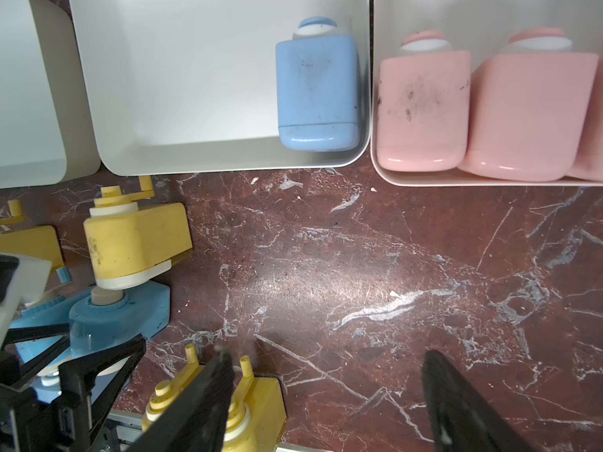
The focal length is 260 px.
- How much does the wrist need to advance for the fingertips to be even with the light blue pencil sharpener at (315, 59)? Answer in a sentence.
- Only counting the approach direction, the light blue pencil sharpener at (315, 59) is forward of the fingertip plane by 12.5cm.
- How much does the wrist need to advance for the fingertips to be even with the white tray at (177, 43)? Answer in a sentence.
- Only counting the approach direction, the white tray at (177, 43) is forward of the fingertip plane by 24.4cm.
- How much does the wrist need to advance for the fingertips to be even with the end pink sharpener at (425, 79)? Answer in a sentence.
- Only counting the approach direction, the end pink sharpener at (425, 79) is forward of the fingertip plane by 10.9cm.
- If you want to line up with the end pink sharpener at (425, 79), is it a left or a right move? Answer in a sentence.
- For alignment with the end pink sharpener at (425, 79), the direction of travel is right.
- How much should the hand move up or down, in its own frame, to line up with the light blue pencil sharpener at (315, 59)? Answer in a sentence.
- In the end effector's frame, the vertical correction needed to align with the light blue pencil sharpener at (315, 59) is 9.4cm up.
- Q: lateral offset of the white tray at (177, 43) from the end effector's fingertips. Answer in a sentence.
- The arm's lateral step to align the jaws with the white tray at (177, 43) is 15.2cm to the left.
